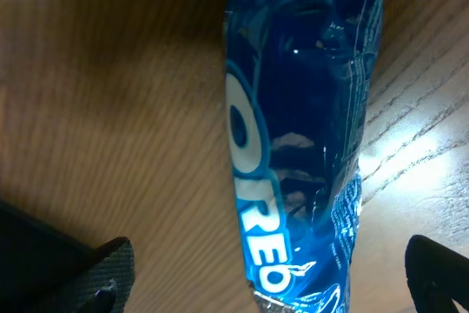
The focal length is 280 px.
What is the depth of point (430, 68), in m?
0.099
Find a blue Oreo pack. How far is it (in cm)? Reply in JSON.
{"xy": [301, 43], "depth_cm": 6.3}
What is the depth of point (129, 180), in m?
0.145
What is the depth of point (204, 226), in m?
0.154
